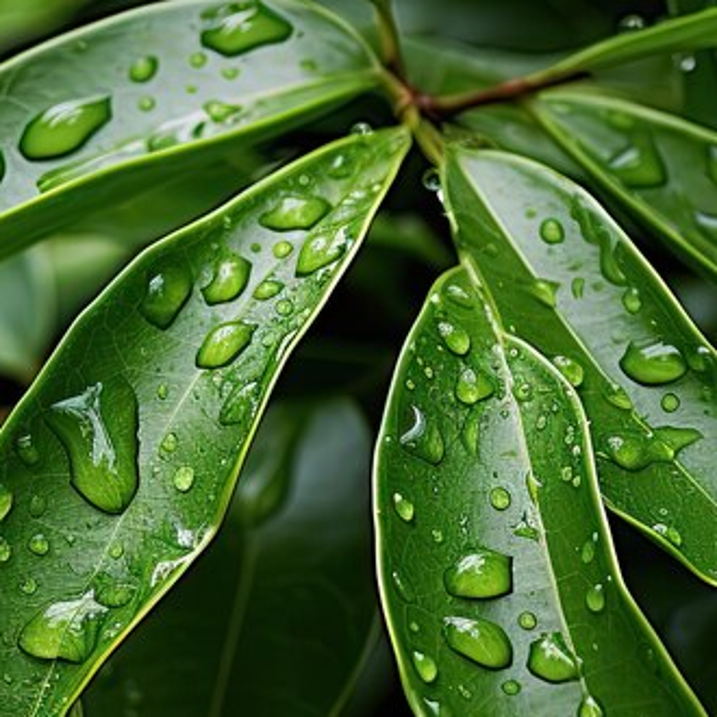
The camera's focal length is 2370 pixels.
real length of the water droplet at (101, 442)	1.1 cm.
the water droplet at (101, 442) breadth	0.6 cm.
